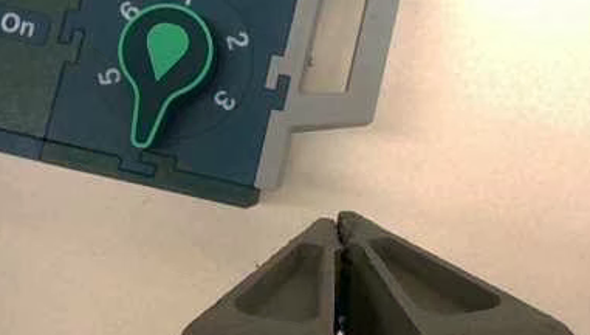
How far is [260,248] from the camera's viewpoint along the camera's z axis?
0.392 metres

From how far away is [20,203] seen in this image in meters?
0.395

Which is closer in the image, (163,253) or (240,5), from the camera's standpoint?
(240,5)

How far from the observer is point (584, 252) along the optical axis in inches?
15.28

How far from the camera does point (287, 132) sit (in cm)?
30.7

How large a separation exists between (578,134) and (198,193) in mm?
230

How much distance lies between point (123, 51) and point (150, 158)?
51mm

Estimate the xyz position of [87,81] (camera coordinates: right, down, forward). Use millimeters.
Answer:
(-97, -41, 308)

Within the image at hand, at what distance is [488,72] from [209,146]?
183mm

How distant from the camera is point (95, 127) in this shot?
1.008ft

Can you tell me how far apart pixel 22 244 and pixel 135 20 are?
0.585ft

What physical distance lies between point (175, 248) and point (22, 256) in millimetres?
91

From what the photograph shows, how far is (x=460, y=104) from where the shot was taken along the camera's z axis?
1.282 feet

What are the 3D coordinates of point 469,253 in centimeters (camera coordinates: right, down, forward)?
(10.2, 5.0, 38.9)

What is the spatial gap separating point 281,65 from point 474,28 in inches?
5.80

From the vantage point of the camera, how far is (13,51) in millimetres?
309

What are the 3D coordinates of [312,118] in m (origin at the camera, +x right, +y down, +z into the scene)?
(0.008, -0.023, 0.308)

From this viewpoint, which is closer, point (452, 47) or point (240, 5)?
point (240, 5)

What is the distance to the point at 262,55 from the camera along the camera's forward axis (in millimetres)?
306

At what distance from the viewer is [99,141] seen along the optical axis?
1.007 ft
